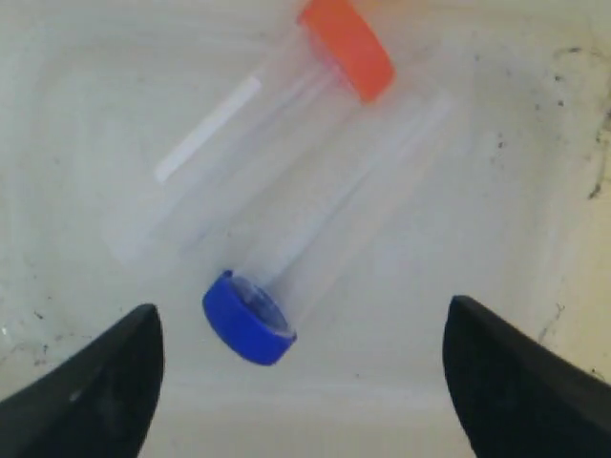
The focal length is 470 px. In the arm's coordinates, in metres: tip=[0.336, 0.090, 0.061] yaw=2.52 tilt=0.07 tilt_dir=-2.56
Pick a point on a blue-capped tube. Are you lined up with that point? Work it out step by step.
Blue-capped tube: pixel (316, 248)
Where the gripper would land: (297, 250)
Offset right in the image ≈ 0.007 m
Offset up in the image ≈ 0.002 m
Image right, in the arm's axes = (cos(yaw), sin(yaw)) = (cos(2.52), sin(2.52)) = (-0.813, 0.582)
Image up, in the arm's axes = (-sin(yaw), cos(yaw)) = (-0.582, -0.813)
Move = offset right × image right + offset up × image up = 0.007 × (-0.813, 0.582) + 0.002 × (-0.582, -0.813) = (-0.007, 0.002) m
New position = tip + move = (0.336, 0.090) + (-0.007, 0.002) = (0.329, 0.092) m
Distance to move = √((-0.007)² + 0.002²) = 0.007 m
Lined up (within 0.02 m)? 0.007 < 0.02, so yes
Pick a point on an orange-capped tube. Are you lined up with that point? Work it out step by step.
Orange-capped tube: pixel (286, 105)
Where the gripper would land: (297, 250)
Offset right in the image ≈ -0.005 m
Offset up in the image ≈ 0.053 m
Image right, in the arm's axes = (cos(yaw), sin(yaw)) = (cos(2.52), sin(2.52)) = (-0.813, 0.582)
Image up, in the arm's axes = (-sin(yaw), cos(yaw)) = (-0.582, -0.813)
Move = offset right × image right + offset up × image up = -0.005 × (-0.813, 0.582) + 0.053 × (-0.582, -0.813) = (-0.027, -0.046) m
New position = tip + move = (0.336, 0.090) + (-0.027, -0.046) = (0.309, 0.044) m
Distance to move = √((-0.027)² + (-0.046)²) = 0.053 m
Lined up (within 0.02 m)? 0.053 ≥ 0.02, so no
